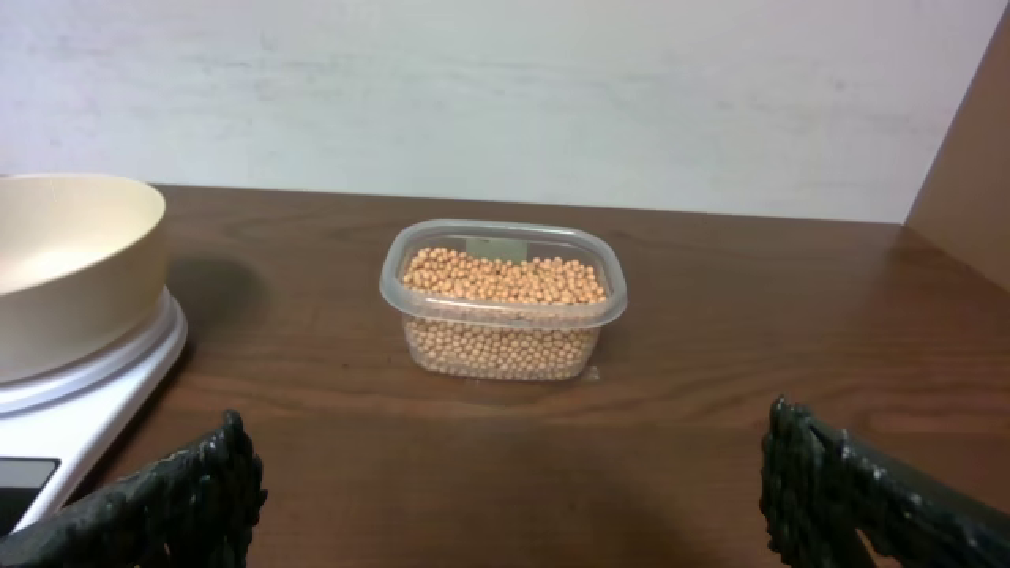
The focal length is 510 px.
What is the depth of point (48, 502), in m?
0.23
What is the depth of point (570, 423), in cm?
31.9
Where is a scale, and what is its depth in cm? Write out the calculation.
Location: (68, 407)
Endpoints: (36, 375), (116, 438)
Size in the image = √((116 − 36)² + (438 − 375)²) = 102 px
Real size ≈ 5.1 cm
Distance = focal length × real size / size in the image = 510 × 5.1 / 102 = 25.5 cm
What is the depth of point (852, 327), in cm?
42.7
